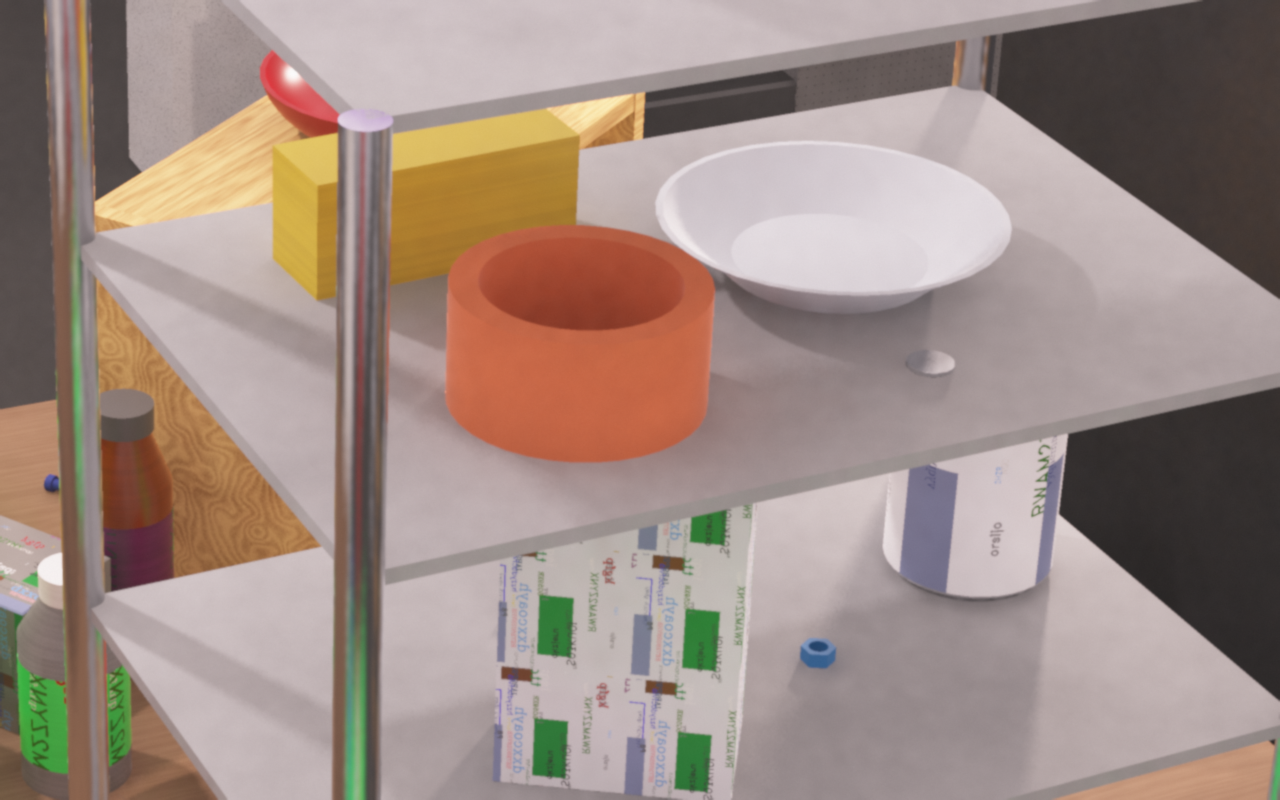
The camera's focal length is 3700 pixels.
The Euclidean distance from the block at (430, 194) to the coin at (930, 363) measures 0.21 metres.
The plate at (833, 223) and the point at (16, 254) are 2.68 metres apart.
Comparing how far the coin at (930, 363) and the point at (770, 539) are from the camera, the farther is the point at (770, 539).
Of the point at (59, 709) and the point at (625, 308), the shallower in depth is the point at (625, 308).
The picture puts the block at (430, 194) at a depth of 1.44 metres.
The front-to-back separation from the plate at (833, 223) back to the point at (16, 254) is 2.57 metres.
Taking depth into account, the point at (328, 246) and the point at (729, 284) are 0.16 metres apart.
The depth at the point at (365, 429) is 1.22 metres.
